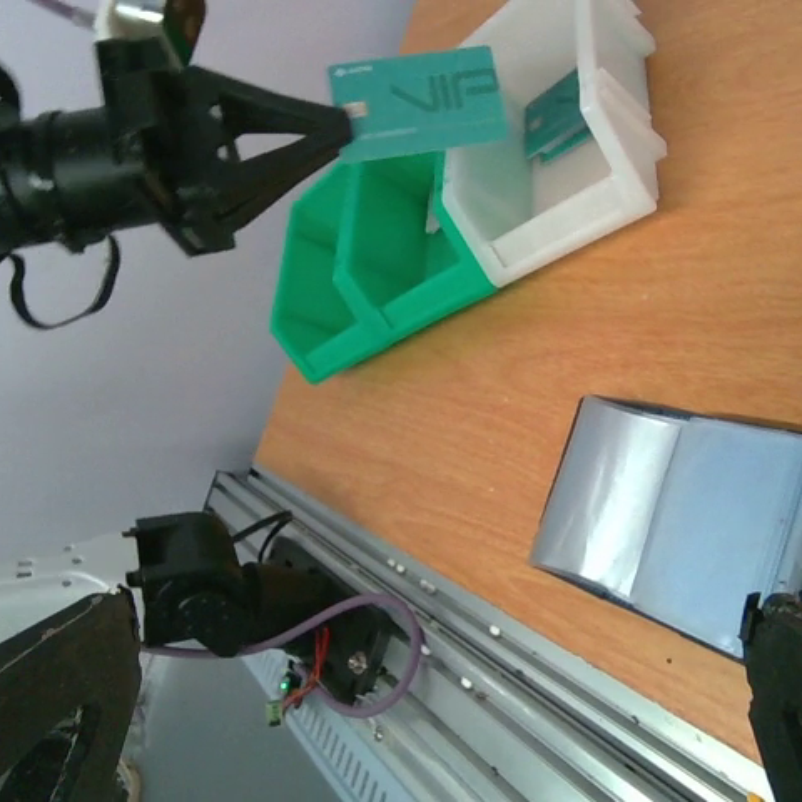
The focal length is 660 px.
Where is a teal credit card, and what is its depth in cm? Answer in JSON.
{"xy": [430, 101], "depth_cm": 32.8}
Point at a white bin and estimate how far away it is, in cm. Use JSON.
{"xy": [557, 34], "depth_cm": 44.6}
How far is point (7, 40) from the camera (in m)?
0.61
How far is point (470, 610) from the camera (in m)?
0.42
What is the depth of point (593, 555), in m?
0.34
